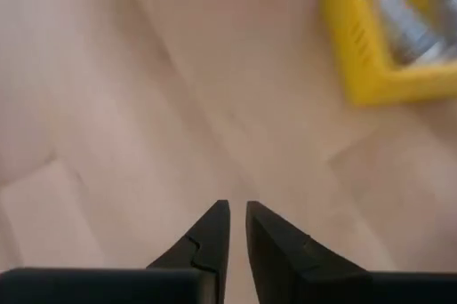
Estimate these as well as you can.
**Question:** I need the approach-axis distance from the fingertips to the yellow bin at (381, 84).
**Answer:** 5.2 cm.

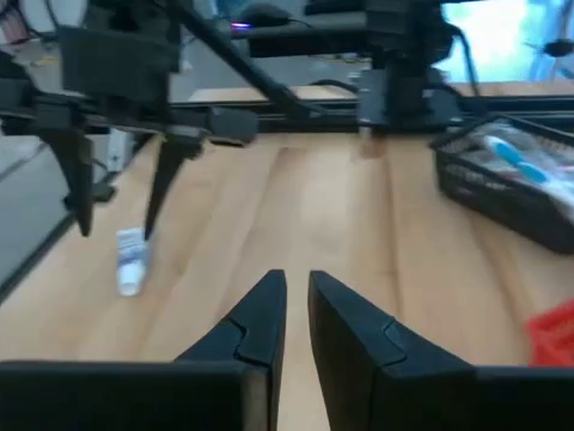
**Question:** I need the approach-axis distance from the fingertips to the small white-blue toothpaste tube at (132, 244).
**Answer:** 23.0 cm.

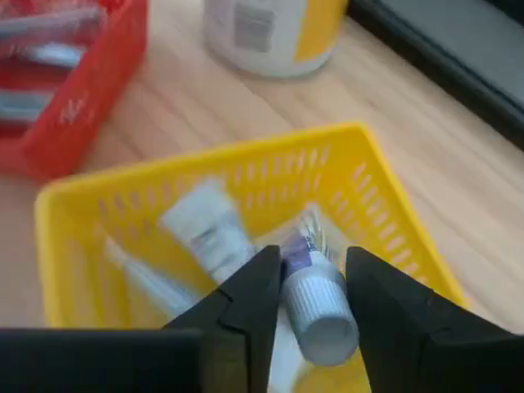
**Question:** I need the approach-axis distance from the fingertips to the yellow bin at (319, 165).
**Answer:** 9.1 cm.

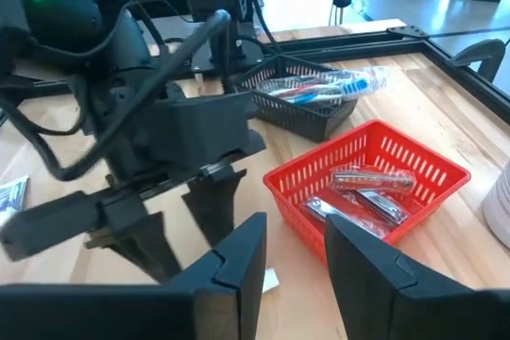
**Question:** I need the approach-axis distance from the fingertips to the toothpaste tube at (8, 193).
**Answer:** 21.6 cm.

